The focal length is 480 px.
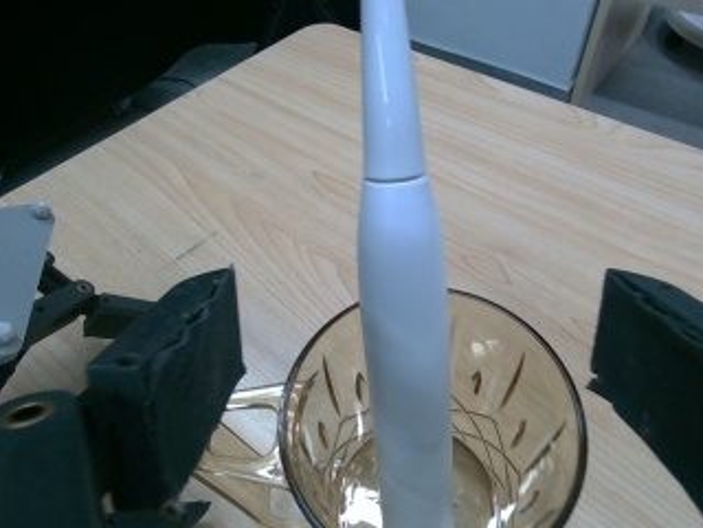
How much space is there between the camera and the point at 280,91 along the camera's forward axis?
40.3cm

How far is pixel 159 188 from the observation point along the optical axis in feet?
1.098

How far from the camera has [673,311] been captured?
0.241ft

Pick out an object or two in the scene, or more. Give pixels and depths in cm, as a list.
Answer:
- handle (429,438): 13.5 cm
- electric toothbrush (403,287): 11.7 cm

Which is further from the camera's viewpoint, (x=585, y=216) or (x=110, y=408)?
(x=585, y=216)

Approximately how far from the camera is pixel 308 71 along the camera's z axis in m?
0.421

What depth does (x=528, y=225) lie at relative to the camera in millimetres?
288

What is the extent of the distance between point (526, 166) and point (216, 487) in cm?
26.9

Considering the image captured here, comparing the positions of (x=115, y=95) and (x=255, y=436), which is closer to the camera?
(x=255, y=436)

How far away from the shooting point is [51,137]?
53.98 inches

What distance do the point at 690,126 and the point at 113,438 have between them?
5.114 ft

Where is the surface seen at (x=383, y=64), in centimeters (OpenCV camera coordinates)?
(0.7, -4.5, 10.7)

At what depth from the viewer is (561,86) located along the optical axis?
4.222 feet

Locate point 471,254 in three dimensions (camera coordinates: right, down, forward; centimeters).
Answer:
(7.1, -0.6, 27.8)

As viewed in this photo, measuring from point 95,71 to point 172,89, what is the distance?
0.802 feet

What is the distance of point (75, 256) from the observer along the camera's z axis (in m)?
0.299

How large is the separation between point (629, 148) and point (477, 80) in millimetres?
135
